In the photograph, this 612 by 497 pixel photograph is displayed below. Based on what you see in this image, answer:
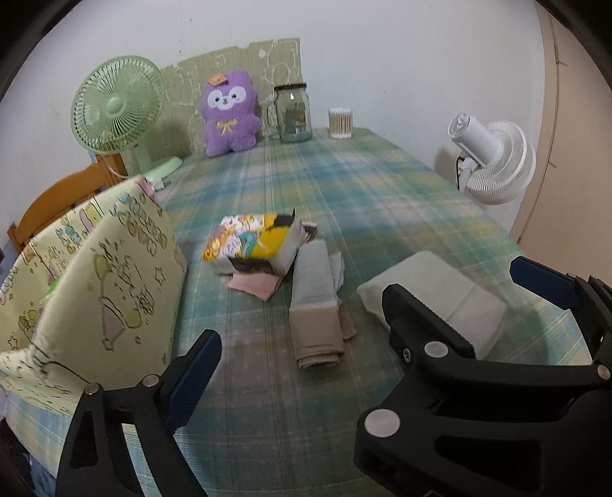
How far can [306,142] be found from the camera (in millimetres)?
473

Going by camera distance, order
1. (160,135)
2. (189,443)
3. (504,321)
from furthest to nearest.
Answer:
(160,135) → (504,321) → (189,443)

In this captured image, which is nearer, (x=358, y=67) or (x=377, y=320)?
(x=377, y=320)

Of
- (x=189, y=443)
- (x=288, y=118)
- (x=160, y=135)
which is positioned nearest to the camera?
(x=189, y=443)

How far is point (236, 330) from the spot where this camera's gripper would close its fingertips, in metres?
0.06

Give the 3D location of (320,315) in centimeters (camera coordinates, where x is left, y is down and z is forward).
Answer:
(-0.7, 2.9, 14.0)

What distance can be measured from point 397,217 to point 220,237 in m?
0.18

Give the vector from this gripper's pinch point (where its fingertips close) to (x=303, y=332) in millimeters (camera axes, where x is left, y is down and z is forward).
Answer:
(3, 3, 3)

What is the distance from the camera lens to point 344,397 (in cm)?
11.6

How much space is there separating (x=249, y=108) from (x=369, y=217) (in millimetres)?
419

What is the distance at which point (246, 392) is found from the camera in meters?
0.12

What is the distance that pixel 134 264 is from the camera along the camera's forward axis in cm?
11.1

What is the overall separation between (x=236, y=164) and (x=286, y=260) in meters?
0.33

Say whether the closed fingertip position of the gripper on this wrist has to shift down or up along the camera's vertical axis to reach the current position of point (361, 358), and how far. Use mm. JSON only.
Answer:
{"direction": "down", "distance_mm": 20}

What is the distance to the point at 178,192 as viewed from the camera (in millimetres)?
347

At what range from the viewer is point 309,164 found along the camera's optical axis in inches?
14.31

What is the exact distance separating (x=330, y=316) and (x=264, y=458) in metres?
0.09

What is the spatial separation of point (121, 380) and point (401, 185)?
344 millimetres

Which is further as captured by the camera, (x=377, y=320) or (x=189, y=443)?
(x=377, y=320)

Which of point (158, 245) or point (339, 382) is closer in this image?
point (339, 382)

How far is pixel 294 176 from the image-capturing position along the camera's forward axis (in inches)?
12.91

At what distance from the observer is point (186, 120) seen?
47.6cm

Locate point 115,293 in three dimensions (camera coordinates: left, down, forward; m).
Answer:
(0.097, 0.013, 0.088)

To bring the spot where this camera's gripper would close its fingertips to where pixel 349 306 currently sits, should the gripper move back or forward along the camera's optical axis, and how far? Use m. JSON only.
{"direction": "forward", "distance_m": 0.030}

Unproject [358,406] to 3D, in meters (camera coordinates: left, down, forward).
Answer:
(-0.027, 0.076, 0.111)

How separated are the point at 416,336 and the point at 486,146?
26.48 inches

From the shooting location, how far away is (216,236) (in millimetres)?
188
